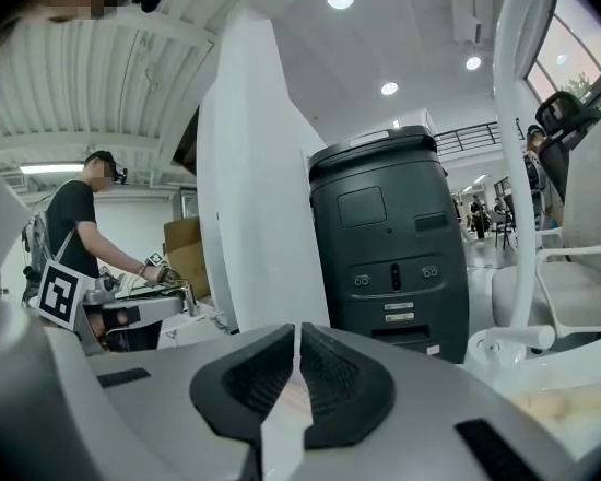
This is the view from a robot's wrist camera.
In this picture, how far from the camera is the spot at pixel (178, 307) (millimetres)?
It's about 183 mm away.
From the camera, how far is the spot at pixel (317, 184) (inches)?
The spot at pixel (317, 184) sits about 25.0 in away.
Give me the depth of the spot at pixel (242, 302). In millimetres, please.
About 453 mm.
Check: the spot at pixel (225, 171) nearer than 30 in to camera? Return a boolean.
true
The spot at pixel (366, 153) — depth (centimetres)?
The depth is 51.5 cm.
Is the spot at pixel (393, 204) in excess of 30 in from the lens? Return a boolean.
false
